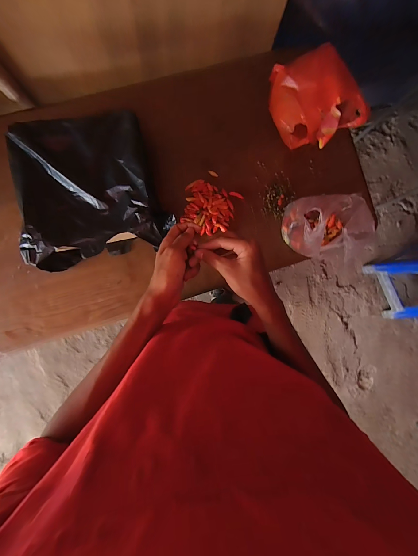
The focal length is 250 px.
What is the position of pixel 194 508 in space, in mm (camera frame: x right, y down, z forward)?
(-9, 133, 145)

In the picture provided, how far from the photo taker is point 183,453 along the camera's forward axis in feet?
0.594

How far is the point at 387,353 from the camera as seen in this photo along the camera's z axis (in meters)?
1.482

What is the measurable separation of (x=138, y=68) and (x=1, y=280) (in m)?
0.723

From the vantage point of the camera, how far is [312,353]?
4.759 feet

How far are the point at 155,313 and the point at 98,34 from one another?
0.775 meters

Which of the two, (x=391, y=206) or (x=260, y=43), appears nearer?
(x=260, y=43)

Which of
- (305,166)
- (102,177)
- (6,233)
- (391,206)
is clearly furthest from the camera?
(391,206)

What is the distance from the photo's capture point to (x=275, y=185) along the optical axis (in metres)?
0.710

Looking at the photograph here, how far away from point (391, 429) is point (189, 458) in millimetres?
1845

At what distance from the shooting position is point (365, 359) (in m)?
1.477

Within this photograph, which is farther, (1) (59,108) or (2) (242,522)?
(1) (59,108)

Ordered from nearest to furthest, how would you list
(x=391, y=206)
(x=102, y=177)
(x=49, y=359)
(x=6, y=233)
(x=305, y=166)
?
(x=102, y=177) < (x=6, y=233) < (x=305, y=166) < (x=49, y=359) < (x=391, y=206)

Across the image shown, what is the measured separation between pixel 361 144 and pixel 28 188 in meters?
1.762

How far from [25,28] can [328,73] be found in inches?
28.11

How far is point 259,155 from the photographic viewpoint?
27.86 inches

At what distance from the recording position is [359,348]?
4.848ft

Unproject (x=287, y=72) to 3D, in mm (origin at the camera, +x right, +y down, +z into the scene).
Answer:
(194, -511, 626)

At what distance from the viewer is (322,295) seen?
1.474 meters

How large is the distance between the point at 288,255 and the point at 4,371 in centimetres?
149.1

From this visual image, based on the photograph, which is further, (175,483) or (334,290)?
(334,290)

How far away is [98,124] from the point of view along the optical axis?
56.3 cm

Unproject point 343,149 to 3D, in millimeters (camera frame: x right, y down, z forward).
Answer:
(377, -361, 708)
